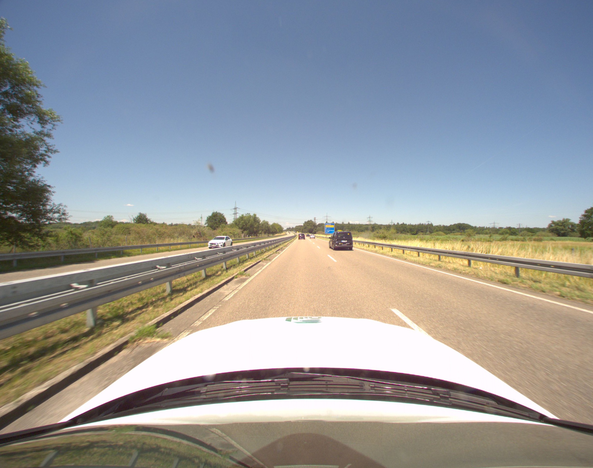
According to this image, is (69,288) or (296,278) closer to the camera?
(69,288)

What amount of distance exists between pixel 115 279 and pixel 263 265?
679 cm

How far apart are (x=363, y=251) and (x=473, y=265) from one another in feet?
30.0

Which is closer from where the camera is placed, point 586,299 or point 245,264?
point 586,299

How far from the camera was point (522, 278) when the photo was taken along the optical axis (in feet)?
21.6

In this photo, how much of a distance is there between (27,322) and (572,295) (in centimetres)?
951

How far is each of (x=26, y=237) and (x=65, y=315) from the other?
16488 millimetres

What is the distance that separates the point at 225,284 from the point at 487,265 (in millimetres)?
9365

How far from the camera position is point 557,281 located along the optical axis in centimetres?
593

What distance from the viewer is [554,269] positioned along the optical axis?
5913 millimetres

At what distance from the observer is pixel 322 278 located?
24.8 feet

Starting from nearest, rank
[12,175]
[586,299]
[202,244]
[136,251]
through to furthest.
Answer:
[586,299]
[12,175]
[136,251]
[202,244]

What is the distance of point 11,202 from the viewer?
11.3 m

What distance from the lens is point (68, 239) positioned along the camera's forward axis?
2454 centimetres

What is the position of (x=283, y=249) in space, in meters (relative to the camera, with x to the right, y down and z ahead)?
(-1.61, 1.61, 20.96)

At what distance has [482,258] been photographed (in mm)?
8270

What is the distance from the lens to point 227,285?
6696 millimetres

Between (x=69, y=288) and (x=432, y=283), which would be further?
(x=432, y=283)

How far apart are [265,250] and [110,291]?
50.3ft

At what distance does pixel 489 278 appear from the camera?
283 inches

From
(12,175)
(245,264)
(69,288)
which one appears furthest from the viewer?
(12,175)

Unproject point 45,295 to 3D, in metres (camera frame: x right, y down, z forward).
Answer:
(-3.70, 0.90, 3.23)

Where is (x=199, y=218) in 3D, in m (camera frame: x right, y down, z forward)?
(-24.36, -3.46, 53.37)
